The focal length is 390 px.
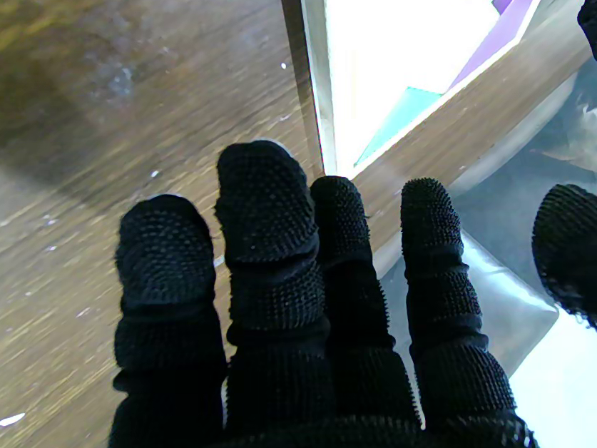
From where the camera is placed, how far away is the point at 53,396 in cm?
18.1

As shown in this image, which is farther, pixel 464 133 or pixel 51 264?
pixel 464 133

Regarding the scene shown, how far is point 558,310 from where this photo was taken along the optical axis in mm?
460

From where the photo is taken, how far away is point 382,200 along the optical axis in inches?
12.69

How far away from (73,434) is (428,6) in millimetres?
270

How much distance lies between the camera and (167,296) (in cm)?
7.6

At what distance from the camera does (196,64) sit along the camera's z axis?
0.104 meters

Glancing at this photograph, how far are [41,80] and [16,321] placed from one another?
0.083 metres

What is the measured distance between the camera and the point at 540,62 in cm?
37.0

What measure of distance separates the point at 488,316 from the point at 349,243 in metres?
0.417

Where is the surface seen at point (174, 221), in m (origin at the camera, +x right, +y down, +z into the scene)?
(-0.022, -0.001, 0.073)

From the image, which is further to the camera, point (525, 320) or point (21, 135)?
point (525, 320)

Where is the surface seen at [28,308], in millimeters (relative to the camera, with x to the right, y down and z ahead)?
(-82, 26, 130)

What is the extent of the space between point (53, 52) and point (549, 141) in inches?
26.58

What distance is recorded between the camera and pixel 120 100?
98 mm

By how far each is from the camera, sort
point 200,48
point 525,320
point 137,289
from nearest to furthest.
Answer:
point 137,289 < point 200,48 < point 525,320

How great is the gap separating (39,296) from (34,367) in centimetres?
4.3

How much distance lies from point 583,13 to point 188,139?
30.3 centimetres

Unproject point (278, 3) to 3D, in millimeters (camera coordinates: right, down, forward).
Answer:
(-5, -61, 107)

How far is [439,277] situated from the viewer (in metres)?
0.108

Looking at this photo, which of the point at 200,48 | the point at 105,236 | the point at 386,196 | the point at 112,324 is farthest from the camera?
the point at 386,196

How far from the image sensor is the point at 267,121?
14.2 centimetres

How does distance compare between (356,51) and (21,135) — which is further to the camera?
(356,51)
